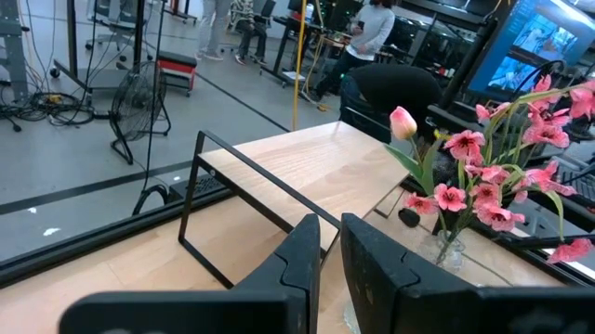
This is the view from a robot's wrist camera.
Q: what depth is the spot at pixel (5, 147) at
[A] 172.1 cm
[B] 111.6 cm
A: [A]
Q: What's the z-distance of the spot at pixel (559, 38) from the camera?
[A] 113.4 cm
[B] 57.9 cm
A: [A]
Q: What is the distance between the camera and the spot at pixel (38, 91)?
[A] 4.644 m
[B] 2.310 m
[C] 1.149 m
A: [B]
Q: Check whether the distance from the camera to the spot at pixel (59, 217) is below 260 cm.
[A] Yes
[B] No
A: [A]
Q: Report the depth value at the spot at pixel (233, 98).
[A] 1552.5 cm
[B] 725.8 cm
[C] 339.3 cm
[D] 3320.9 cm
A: [C]
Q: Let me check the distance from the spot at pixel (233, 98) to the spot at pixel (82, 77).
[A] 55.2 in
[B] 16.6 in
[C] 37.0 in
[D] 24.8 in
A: [A]
